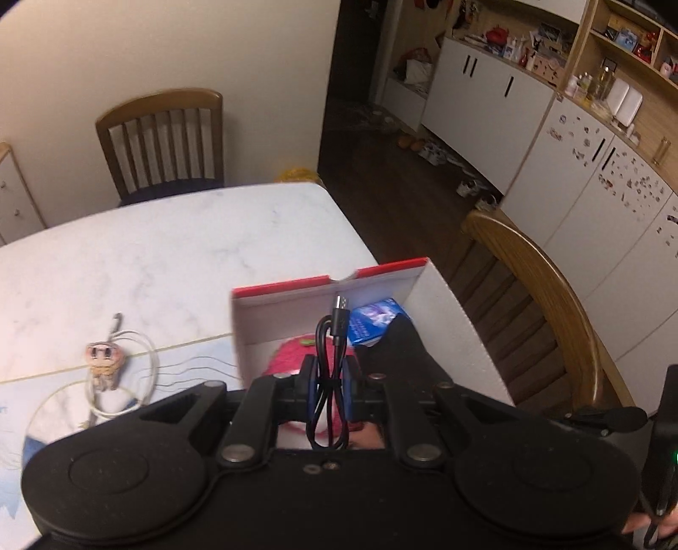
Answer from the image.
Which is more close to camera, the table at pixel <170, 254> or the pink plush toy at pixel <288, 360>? I'd say the pink plush toy.
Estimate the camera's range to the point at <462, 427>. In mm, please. Maybe 68 mm.
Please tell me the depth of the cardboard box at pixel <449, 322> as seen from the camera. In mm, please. Maybe 292 mm.
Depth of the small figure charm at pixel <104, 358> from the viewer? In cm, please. About 26.9 cm.
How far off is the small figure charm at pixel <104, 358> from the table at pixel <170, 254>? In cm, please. Somewhere around 18.2 cm.
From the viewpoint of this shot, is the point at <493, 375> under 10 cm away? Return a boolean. False
